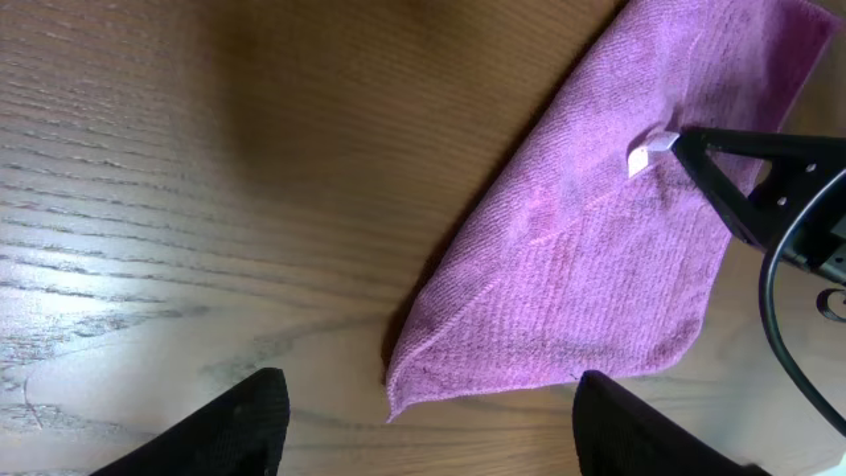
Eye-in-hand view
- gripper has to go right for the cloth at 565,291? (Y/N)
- Y
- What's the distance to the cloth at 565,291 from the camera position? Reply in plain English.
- About 28.1 cm.
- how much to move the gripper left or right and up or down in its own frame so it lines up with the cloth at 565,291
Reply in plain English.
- Move 9.1 cm right and 8.3 cm down.
